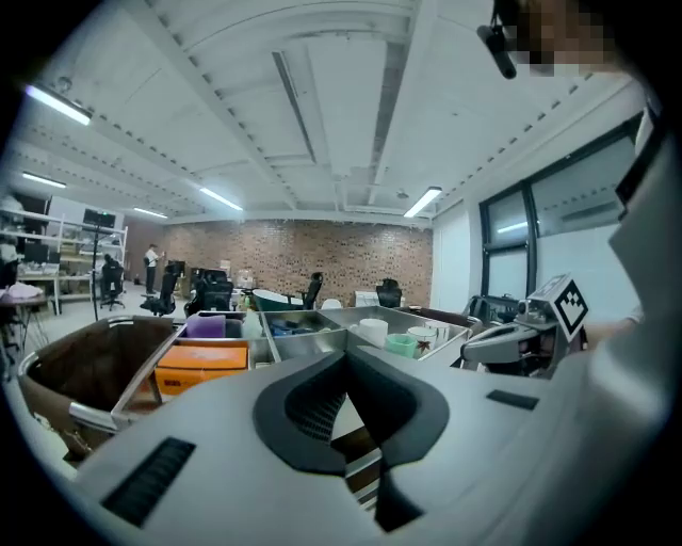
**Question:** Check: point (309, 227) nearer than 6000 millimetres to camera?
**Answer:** yep

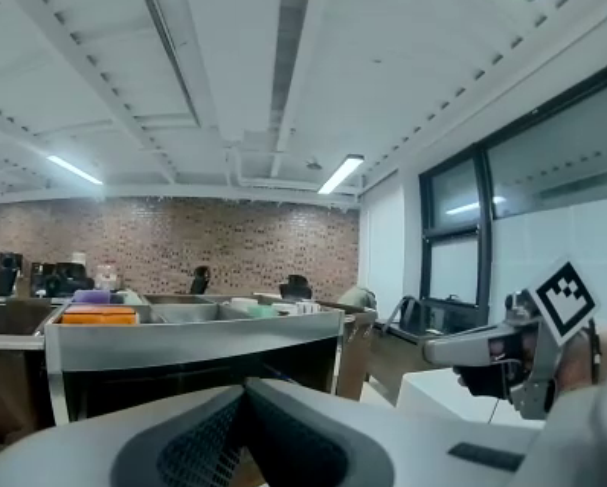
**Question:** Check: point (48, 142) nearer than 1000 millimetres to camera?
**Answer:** nope

